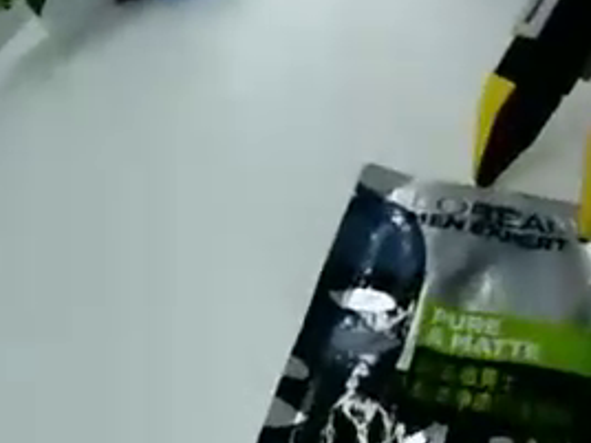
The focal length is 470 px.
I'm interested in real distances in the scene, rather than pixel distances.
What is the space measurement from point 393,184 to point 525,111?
6.6 cm

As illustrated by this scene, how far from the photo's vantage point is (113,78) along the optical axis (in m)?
0.43

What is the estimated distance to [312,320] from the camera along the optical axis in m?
0.17

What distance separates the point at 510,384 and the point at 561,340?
0.03 meters

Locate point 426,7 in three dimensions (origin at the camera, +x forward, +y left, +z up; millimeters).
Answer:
(355, -98, 185)

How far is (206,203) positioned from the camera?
23.8cm

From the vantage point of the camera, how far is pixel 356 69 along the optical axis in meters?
0.30

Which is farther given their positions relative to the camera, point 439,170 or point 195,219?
point 195,219

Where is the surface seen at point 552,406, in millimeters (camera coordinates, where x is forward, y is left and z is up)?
(118, -77, -55)

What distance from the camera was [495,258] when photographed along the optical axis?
16.2 cm

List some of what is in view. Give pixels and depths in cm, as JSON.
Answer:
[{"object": "round white table", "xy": [73, 285], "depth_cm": 23.0}, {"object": "dark-and-green sachet", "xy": [448, 391], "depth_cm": 13.3}]

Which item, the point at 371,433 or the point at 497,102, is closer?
the point at 371,433

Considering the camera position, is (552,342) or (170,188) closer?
(552,342)

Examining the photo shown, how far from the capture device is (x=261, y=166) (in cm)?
24.5

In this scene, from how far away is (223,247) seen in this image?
0.21m

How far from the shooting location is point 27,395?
19.0cm

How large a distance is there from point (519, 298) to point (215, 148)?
7.45 inches

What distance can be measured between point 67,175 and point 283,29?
0.21 m
